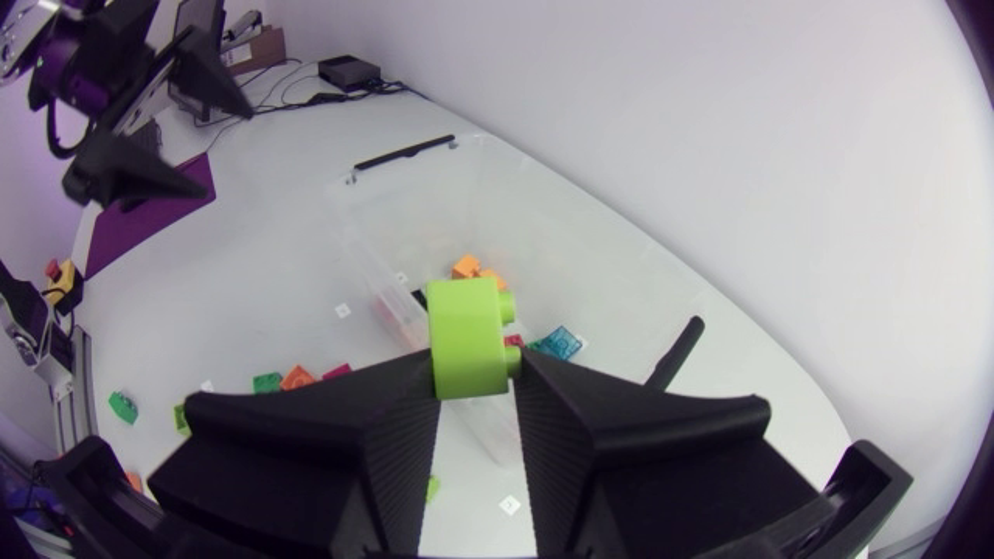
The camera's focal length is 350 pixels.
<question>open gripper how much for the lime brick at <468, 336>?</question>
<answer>Just about 1.9 cm.</answer>
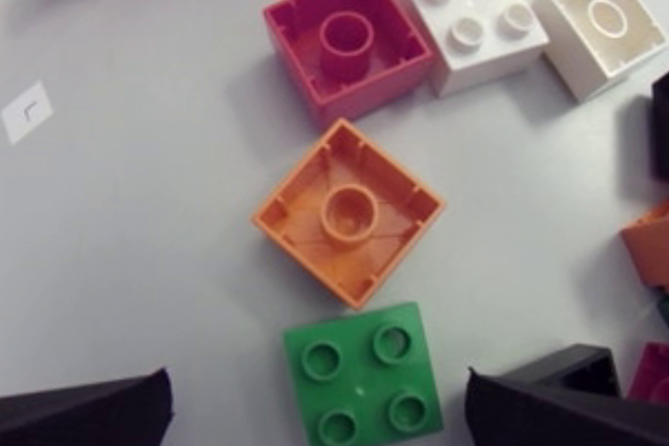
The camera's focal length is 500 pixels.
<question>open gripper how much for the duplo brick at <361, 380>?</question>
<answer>Just about 3.1 cm.</answer>
